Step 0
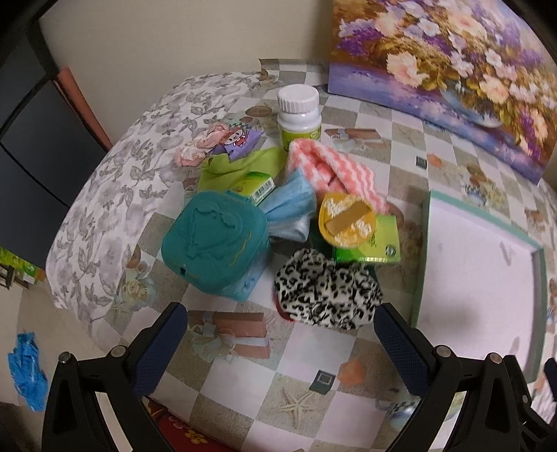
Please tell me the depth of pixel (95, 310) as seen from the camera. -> 237 millimeters
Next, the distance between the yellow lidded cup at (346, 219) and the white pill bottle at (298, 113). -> 151 millimeters
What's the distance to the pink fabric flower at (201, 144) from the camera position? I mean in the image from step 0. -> 310 millimeters
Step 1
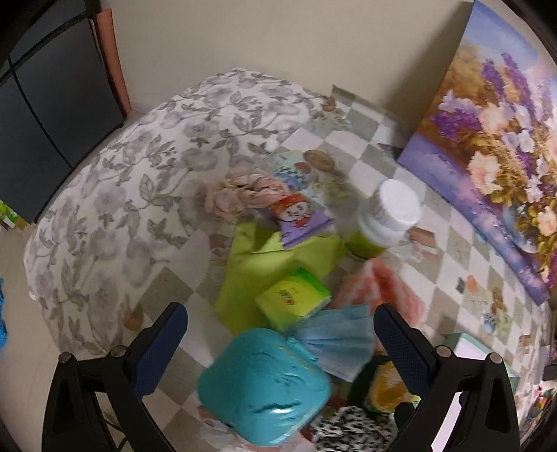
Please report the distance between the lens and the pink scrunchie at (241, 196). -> 253 millimeters
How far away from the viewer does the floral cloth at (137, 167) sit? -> 308 millimeters
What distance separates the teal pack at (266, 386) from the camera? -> 119 millimeters
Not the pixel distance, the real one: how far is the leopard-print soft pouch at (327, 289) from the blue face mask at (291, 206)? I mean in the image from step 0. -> 101 millimeters
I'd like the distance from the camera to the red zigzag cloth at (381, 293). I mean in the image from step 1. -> 192 millimeters
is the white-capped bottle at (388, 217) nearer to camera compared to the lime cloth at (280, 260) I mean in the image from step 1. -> yes
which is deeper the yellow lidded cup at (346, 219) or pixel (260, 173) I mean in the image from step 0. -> pixel (260, 173)
